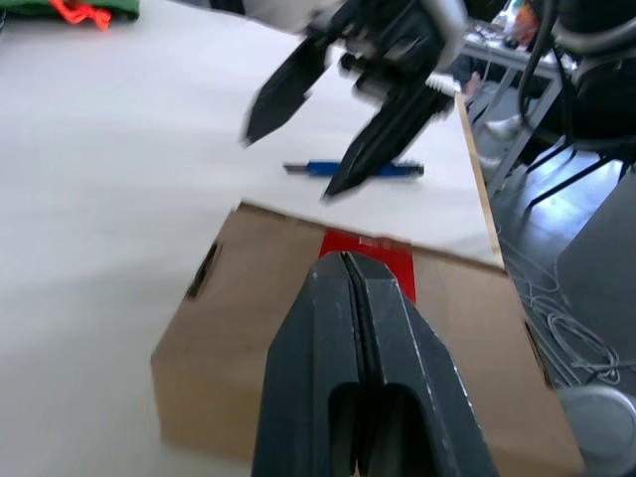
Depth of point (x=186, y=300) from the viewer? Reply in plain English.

Somewhere near 14.6 centimeters.

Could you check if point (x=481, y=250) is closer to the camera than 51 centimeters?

yes

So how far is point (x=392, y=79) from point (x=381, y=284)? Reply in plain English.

Roughly 15.9 centimeters in a straight line.

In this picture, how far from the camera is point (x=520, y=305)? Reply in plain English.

I'd estimate 17.2 centimeters.

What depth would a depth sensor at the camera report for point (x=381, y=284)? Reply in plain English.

It's roughly 7.2 centimeters from the lens.

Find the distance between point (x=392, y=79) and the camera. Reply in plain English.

Roughly 20.0 centimeters from the viewpoint.

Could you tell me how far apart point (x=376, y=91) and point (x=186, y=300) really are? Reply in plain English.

Best guess: 14.4 centimeters.

